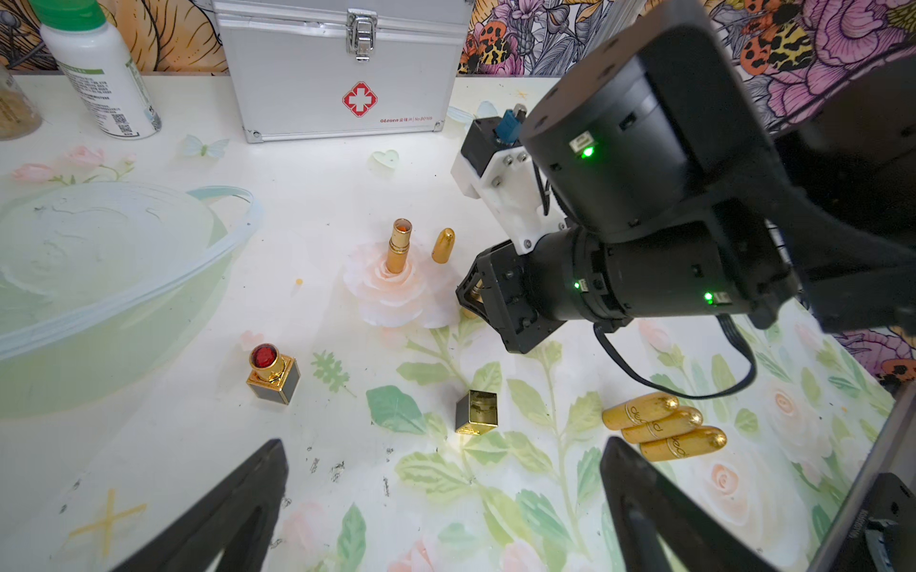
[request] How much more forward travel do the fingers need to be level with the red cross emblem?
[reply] around 367 mm
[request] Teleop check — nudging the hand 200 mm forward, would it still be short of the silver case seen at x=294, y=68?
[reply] yes
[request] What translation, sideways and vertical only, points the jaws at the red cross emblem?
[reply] 103 mm to the left and 92 mm up
